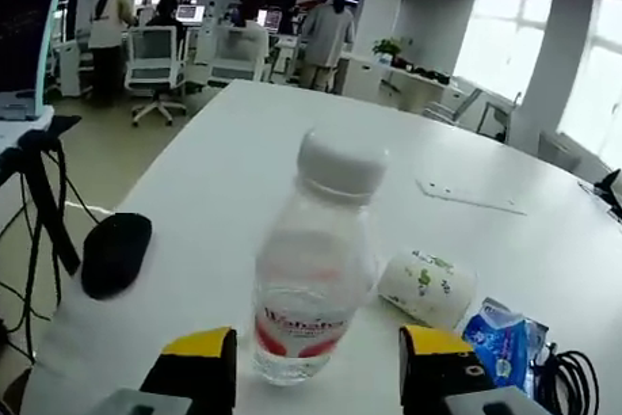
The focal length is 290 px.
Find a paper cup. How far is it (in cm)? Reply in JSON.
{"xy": [435, 290], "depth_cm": 22.1}
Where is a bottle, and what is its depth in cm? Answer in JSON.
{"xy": [315, 261], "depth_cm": 10.7}
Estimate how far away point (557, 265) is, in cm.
38.3
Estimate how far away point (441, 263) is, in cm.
23.8
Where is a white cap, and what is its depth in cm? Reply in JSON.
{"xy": [339, 162], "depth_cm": 8.9}
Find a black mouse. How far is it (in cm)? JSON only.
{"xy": [115, 243], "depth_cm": 21.5}
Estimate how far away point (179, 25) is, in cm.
185.5
